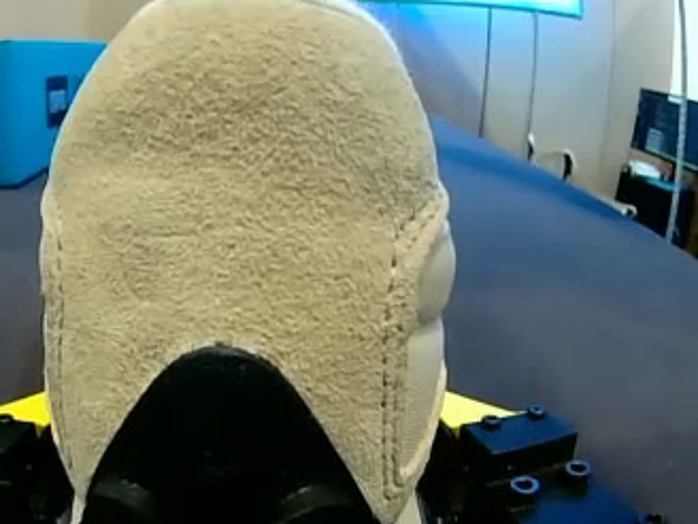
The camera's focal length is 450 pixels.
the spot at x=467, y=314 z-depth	23.0cm
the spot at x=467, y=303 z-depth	24.0cm
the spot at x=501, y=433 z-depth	8.6cm
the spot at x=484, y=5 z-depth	158.5cm
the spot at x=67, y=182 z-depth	5.9cm
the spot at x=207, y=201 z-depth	6.0cm
